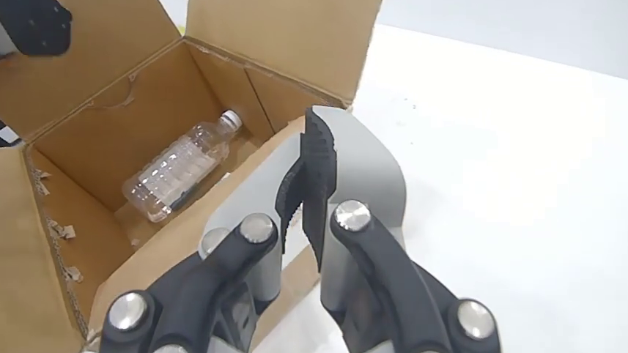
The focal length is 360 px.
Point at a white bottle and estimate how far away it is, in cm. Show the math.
Location: (164, 184)
Edge pixels: (137, 207), (240, 122)
Span in the image = √((240 − 137)² + (207 − 122)²) = 134 px
Physical span ≈ 17.4 cm
Distance from the camera = focal length × physical span ÷ span in the image = 360 × 17.4 ÷ 134 = 46.7 cm
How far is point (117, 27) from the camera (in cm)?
41.4
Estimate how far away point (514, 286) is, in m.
0.302
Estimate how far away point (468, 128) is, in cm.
42.6
